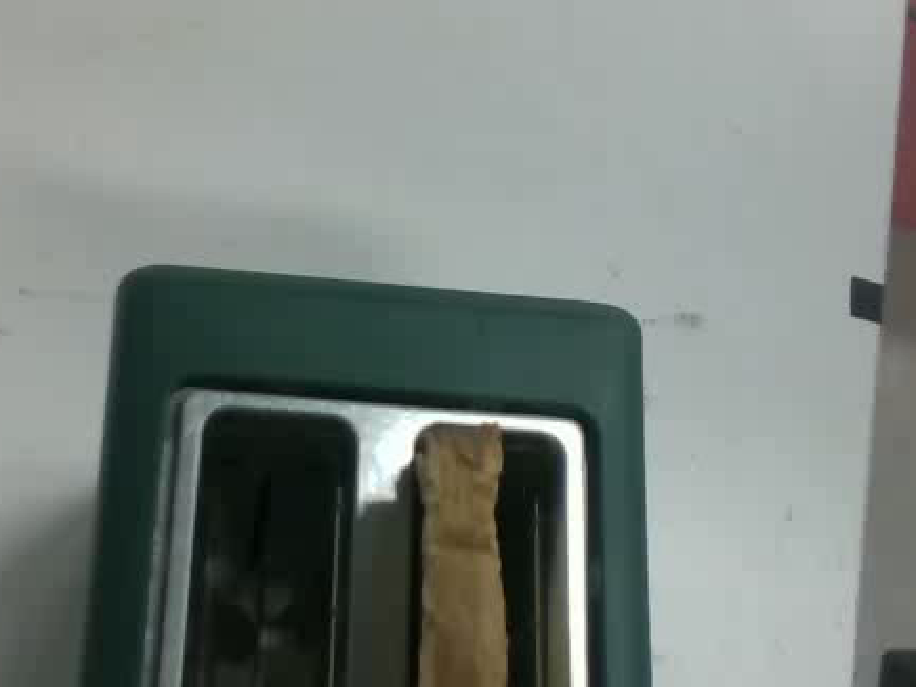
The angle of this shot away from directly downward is 26°.
